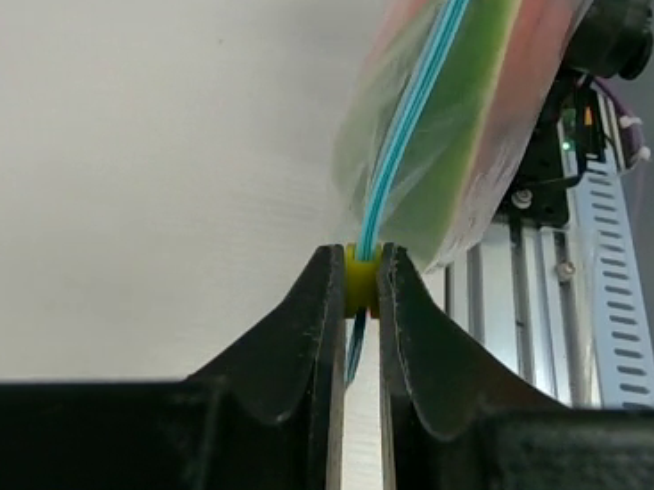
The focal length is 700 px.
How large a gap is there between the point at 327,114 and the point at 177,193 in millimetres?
120

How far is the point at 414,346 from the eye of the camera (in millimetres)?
93

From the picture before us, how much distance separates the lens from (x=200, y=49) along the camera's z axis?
0.485 metres

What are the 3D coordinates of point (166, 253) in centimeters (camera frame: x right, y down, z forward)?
(-9.0, 0.4, 40.0)

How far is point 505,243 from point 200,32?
0.260 metres

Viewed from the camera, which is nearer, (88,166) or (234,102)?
(88,166)

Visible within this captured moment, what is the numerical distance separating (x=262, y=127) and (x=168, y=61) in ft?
0.272

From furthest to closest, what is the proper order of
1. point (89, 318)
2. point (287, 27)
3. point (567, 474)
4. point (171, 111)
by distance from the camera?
point (287, 27) → point (171, 111) → point (89, 318) → point (567, 474)

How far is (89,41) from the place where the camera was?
0.470 metres

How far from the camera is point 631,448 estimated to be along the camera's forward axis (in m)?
0.032

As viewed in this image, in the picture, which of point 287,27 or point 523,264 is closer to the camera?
point 523,264

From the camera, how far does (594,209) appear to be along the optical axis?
47.4 centimetres

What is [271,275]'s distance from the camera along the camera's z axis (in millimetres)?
406

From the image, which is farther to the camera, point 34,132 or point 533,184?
point 533,184

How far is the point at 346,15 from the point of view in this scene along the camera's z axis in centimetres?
53.2

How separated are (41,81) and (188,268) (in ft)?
0.540

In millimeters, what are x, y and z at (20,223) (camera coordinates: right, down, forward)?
(-170, -12, 393)

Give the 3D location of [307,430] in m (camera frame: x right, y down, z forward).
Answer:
(-0.002, 0.016, 0.063)

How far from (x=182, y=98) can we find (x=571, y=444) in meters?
0.452

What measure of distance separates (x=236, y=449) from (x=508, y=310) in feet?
1.299

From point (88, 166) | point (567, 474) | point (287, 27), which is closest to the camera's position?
point (567, 474)

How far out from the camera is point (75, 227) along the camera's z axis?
0.398 meters

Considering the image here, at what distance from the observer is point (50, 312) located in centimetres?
37.1
